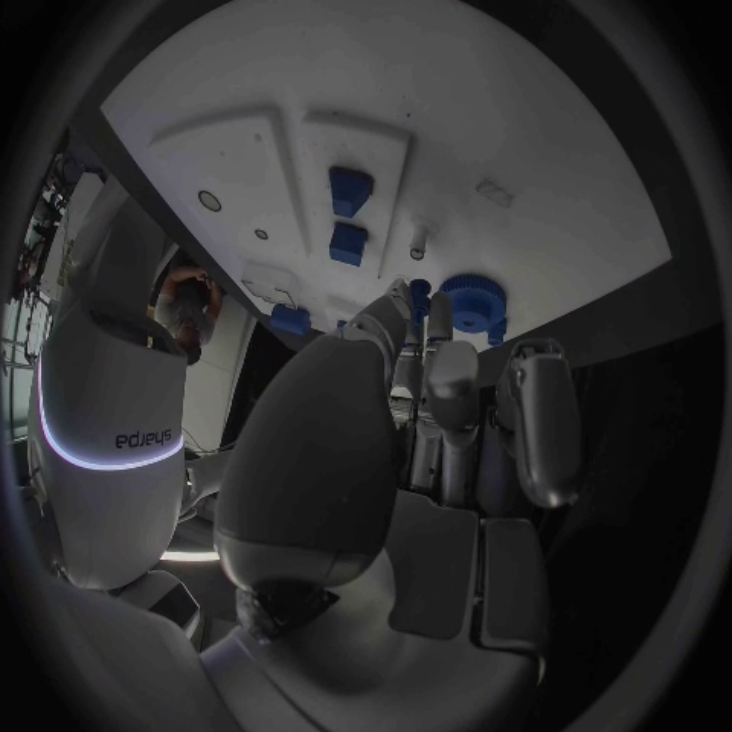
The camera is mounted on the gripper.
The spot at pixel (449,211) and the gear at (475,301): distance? 6.9cm or so.
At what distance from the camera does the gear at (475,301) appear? The depth is 15.3cm.
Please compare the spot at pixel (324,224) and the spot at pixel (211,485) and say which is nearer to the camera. the spot at pixel (324,224)
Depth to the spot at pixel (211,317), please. Somewhere near 123.7cm.
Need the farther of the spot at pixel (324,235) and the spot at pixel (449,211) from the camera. The more distant is the spot at pixel (324,235).
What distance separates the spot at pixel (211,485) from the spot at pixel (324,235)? Around 57.5cm.
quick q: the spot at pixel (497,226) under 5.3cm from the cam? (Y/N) N
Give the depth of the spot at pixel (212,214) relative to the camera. 13.2cm from the camera.
